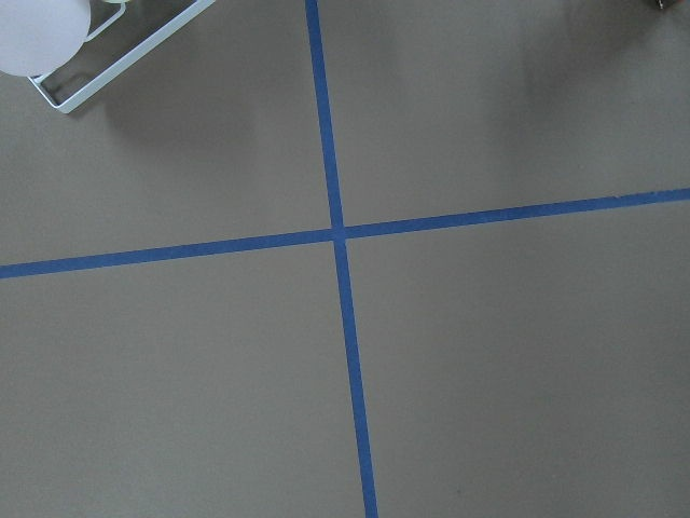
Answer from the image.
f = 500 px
How far would I have to move to get from point (682, 399) to point (483, 364) in a straight line?
[A] 17 cm
[B] 35 cm
A
How far is point (258, 341) away from point (659, 351)?
[A] 20 cm
[B] 33 cm
B
Find the distance between point (682, 399) and the camera.
[A] 73 cm
[B] 42 cm
B
Please report the distance between the lens and point (258, 341).
[A] 11 cm
[B] 21 cm
[C] 40 cm
[D] 6 cm
C
